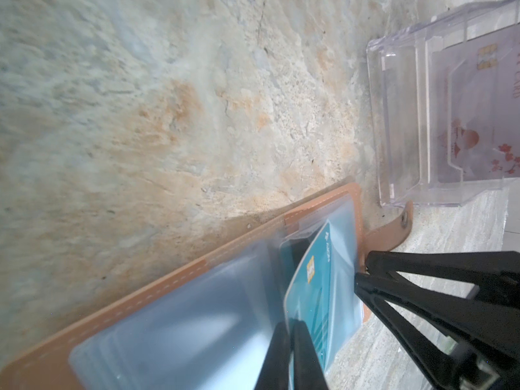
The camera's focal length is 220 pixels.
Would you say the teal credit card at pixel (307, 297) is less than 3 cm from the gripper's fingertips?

yes

